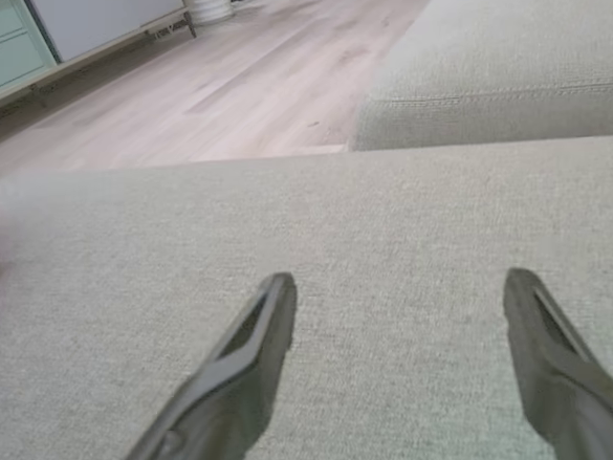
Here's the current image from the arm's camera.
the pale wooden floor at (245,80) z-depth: 207.4 cm.
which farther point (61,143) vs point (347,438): Point (61,143).
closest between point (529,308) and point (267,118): Point (529,308).
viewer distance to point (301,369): 18.3 cm.
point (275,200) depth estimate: 31.4 cm.
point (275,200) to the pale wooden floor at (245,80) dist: 185.8 cm.
